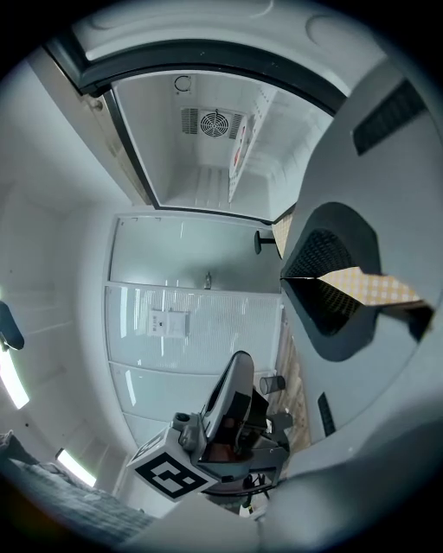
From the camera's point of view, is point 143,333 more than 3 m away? No.
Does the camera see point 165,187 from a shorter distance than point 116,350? Yes.
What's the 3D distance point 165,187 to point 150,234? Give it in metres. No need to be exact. 1.4 m.
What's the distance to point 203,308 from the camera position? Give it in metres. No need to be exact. 1.6 m.
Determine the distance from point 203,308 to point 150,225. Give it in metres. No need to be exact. 1.3 m.
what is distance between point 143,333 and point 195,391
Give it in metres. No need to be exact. 1.1 m.
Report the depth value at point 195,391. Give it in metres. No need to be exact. 1.5 m.
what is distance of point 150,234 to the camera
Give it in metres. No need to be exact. 1.5 m.
